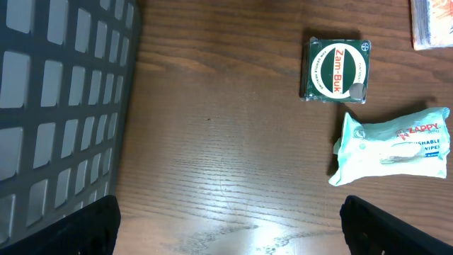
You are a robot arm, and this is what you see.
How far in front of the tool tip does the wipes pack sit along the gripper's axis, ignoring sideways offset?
0.123 metres

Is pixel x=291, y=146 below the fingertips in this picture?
Nope

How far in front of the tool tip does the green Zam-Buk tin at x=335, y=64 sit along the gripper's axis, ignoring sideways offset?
0.165 metres

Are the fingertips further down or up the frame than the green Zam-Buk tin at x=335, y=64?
Down

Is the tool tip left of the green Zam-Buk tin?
Yep

